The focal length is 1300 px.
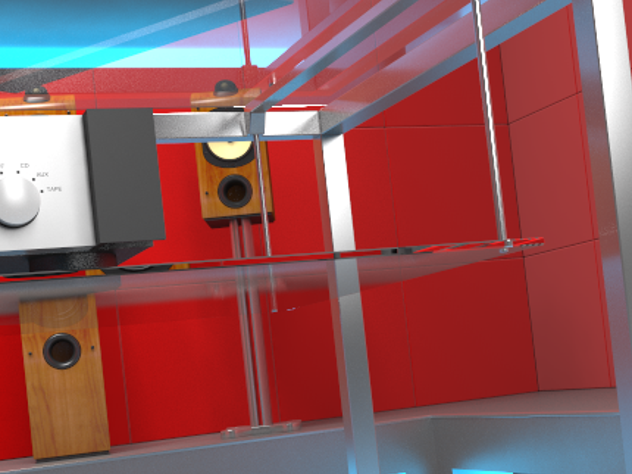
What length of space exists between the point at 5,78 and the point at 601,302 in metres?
3.40

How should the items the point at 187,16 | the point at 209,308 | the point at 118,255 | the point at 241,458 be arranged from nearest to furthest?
1. the point at 118,255
2. the point at 187,16
3. the point at 209,308
4. the point at 241,458

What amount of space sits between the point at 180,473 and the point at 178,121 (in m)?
2.30

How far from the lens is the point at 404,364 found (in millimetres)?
4576

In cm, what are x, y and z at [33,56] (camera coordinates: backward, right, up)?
(-108, -22, 14)

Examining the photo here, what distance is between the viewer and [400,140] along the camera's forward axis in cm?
468

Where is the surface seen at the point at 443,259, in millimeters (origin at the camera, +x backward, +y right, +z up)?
(-868, 85, -15)

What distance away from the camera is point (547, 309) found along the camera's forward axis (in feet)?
15.2

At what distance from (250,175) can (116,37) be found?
2.84 meters

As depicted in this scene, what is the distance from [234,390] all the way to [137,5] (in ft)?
11.4

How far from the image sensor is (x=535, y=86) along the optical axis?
15.2 ft

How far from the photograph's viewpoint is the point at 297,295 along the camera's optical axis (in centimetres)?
108

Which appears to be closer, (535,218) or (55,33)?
(55,33)

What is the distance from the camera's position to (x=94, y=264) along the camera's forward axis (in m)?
0.81

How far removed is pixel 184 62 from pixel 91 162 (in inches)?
15.6

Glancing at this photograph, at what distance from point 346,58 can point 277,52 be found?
7 cm

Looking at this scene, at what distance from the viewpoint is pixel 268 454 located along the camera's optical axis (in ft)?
11.7

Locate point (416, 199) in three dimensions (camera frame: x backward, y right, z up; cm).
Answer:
(-468, 36, 13)

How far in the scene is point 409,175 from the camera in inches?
184

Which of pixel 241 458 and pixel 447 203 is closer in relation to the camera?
pixel 241 458

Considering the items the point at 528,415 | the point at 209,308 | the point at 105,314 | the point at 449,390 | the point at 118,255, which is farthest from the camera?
the point at 449,390

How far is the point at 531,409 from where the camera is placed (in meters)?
3.38

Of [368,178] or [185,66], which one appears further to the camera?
[368,178]
